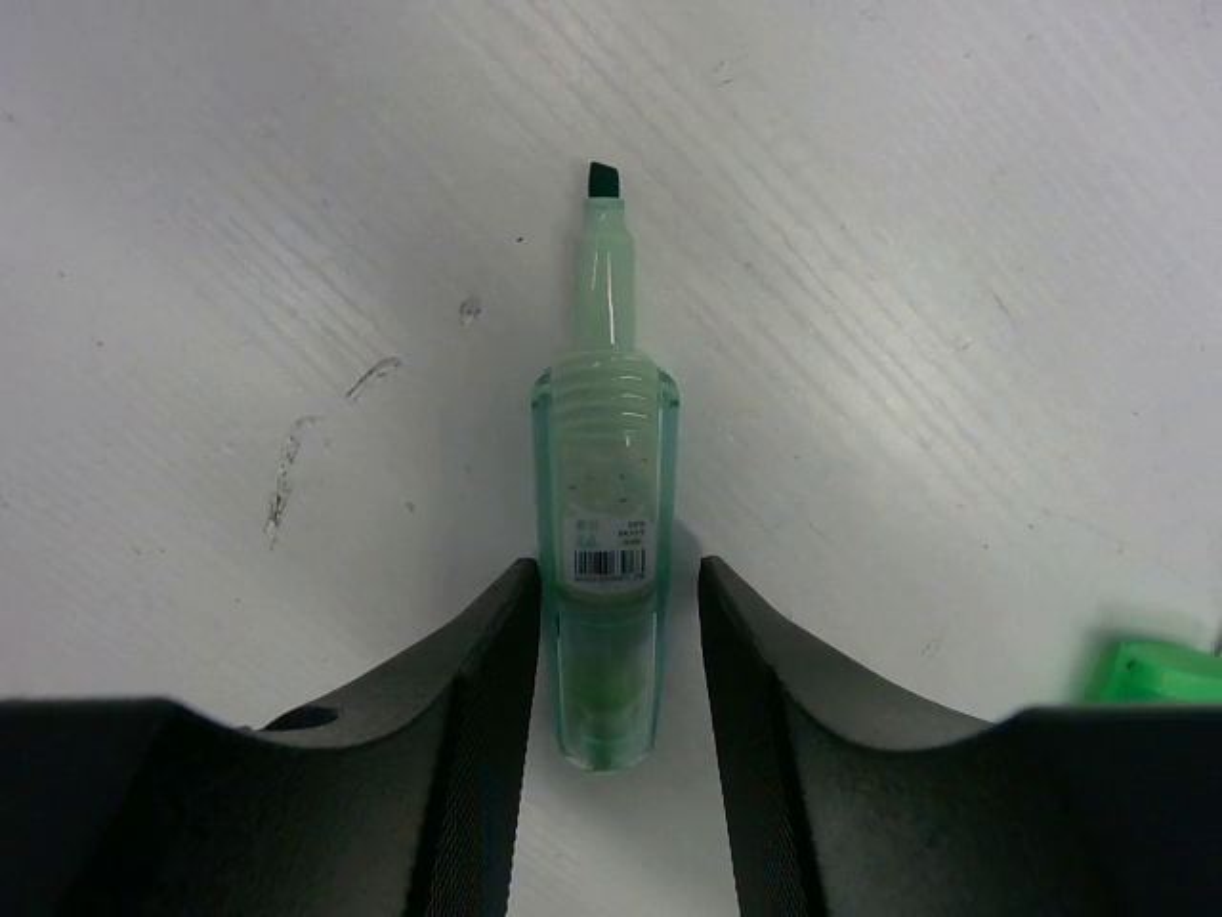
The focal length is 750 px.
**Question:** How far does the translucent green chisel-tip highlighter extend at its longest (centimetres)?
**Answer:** around 11.4 centimeters

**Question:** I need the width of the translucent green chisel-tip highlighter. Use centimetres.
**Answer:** The translucent green chisel-tip highlighter: about 2.7 centimeters.

